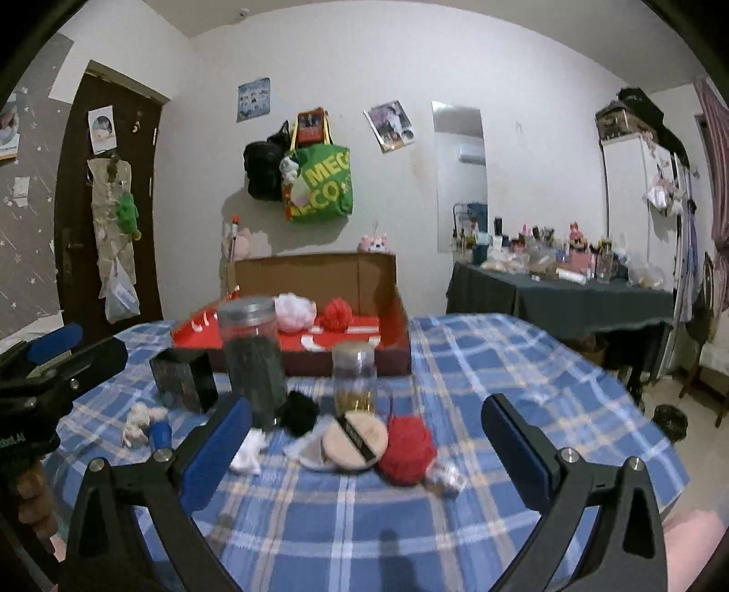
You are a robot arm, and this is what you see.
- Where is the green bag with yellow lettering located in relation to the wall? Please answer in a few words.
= Hanging on the wall
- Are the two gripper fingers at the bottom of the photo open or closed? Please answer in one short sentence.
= The gripper fingers are open.
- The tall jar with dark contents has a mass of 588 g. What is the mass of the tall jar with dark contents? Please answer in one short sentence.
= The tall jar with dark contents has a mass of 588 g.
- Report the depth difference of the spot at [561, 296] with respect to the beige powder puff at [356, 440]. [mm] Digits only.
= 595
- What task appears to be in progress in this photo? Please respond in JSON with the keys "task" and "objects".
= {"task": "picking up or sorting small household items", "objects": ["jars", "soft puffs", "boxes"]}
